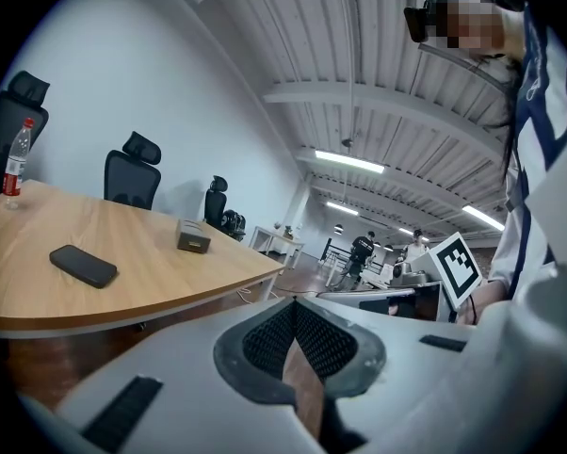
[request] distance the box seen at [194, 236] and pixel [251, 166]
Tell me briefly.
[reply] About 2255 millimeters.
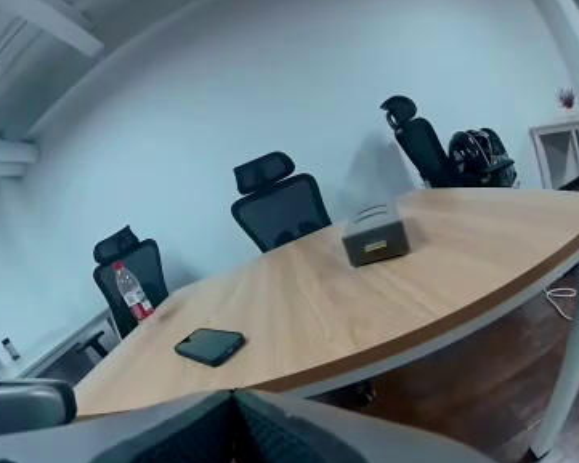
[request] distance the box seen at [376, 242] and pixel [308, 152]
Tell me briefly.
[reply] About 1415 millimeters.
